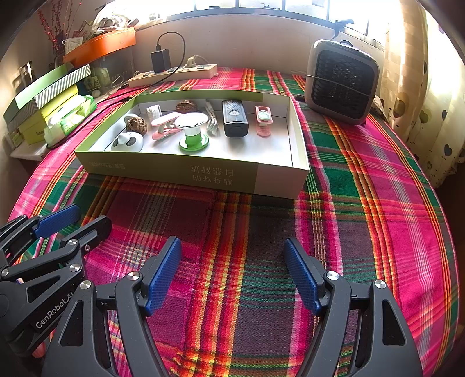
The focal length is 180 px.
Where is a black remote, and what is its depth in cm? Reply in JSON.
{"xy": [236, 125], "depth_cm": 18.0}
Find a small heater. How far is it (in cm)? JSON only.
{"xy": [343, 75], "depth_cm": 18.1}
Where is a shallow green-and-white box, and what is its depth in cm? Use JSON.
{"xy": [252, 164], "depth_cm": 12.0}
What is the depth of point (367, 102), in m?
0.188
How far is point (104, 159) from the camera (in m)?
0.140
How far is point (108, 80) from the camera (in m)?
0.394
